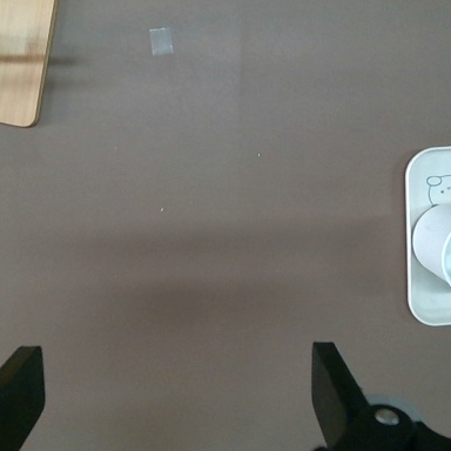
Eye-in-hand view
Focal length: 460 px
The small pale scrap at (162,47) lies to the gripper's left.
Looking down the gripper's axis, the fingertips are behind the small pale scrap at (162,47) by 375mm.
